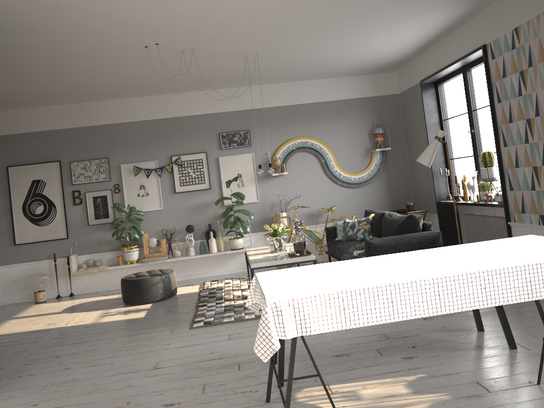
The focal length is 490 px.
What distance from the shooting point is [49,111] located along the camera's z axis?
7.66 meters

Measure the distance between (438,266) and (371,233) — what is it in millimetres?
4346

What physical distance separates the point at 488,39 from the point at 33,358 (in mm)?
5730

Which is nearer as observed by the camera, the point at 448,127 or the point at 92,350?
the point at 92,350

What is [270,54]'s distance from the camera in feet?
20.2

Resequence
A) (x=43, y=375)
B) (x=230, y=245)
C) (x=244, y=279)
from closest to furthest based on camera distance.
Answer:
(x=43, y=375), (x=244, y=279), (x=230, y=245)

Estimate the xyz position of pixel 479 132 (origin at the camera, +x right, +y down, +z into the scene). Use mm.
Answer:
(2713, -932, 6351)

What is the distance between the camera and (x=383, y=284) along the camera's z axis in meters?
2.36

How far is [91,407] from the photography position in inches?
132

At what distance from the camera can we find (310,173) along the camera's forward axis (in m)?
8.09

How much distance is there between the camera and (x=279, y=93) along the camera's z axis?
26.3ft

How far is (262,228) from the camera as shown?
8.04 m

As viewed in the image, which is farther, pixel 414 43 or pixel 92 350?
pixel 414 43

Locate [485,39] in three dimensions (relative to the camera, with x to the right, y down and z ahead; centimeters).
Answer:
(243, -187, 544)

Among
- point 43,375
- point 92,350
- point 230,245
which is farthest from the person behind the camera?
point 230,245

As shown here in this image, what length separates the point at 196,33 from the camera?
502 centimetres

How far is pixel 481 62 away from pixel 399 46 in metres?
1.10

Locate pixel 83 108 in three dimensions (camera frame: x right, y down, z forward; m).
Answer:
(-3.02, -1.53, 7.71)

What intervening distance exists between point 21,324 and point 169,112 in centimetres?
370

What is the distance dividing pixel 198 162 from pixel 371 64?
3145mm

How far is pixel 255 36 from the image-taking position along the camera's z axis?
17.5ft

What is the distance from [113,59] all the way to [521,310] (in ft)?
16.2

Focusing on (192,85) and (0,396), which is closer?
(0,396)
